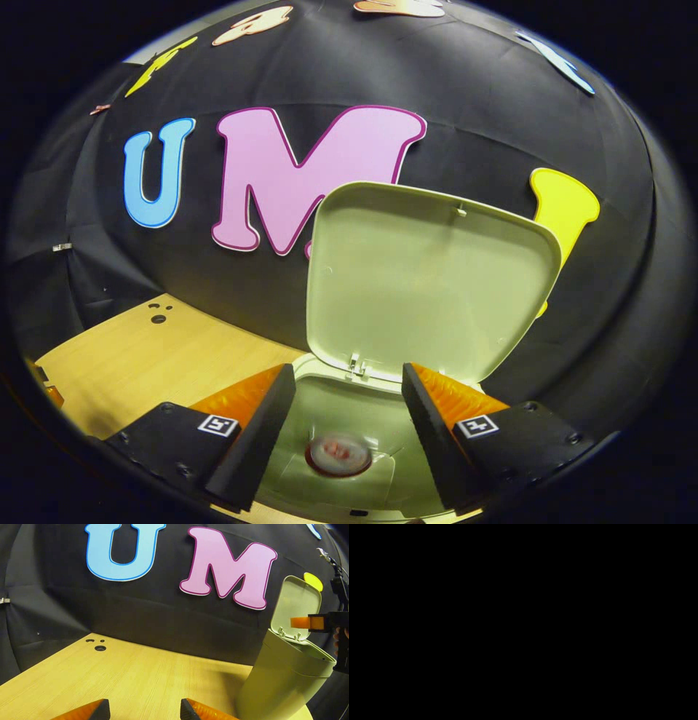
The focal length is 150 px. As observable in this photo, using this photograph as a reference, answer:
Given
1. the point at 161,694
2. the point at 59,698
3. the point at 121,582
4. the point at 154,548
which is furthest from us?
the point at 121,582

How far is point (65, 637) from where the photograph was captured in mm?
645

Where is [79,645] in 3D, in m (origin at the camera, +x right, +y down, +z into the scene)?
(-0.422, 0.116, 0.574)

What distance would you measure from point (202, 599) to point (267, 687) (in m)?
0.413

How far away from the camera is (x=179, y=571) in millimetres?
541

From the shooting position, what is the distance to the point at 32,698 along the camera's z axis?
0.214 m

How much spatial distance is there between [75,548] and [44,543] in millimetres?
236

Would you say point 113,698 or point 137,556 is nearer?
point 113,698

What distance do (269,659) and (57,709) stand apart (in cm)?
55.5

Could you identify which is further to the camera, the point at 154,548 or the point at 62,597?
the point at 62,597

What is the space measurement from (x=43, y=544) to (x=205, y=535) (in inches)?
30.42

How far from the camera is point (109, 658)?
0.535 m

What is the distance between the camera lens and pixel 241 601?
0.558 meters

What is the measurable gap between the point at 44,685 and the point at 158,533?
28.14 inches

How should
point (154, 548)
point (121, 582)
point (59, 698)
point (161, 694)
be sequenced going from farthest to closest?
1. point (121, 582)
2. point (154, 548)
3. point (161, 694)
4. point (59, 698)

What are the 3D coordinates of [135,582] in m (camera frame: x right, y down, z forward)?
(-0.146, -0.177, 0.559)

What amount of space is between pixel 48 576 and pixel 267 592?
100.1 cm

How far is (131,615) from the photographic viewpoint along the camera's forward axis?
62.1 cm

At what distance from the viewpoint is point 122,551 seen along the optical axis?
0.506 meters

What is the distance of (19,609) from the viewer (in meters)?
0.454

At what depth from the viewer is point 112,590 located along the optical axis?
1.880 ft

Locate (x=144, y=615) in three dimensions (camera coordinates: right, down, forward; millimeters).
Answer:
(-123, -30, 618)

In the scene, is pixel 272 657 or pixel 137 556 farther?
pixel 137 556
